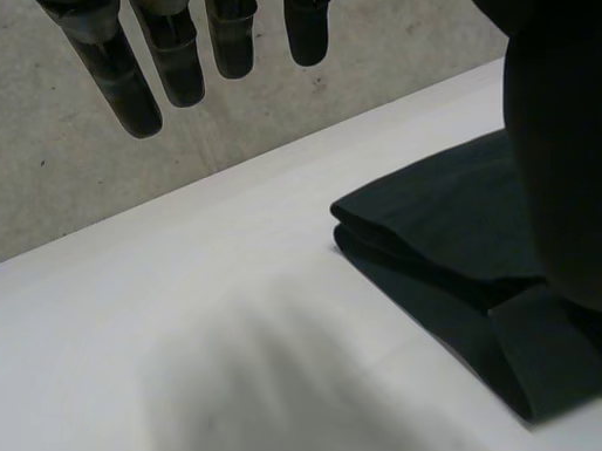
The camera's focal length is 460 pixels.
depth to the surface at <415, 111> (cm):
70.6
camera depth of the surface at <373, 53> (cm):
78.0
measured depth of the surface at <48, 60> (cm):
59.3
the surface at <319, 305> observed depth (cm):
28.1
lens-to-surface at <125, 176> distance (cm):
66.1
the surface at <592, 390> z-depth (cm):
16.2
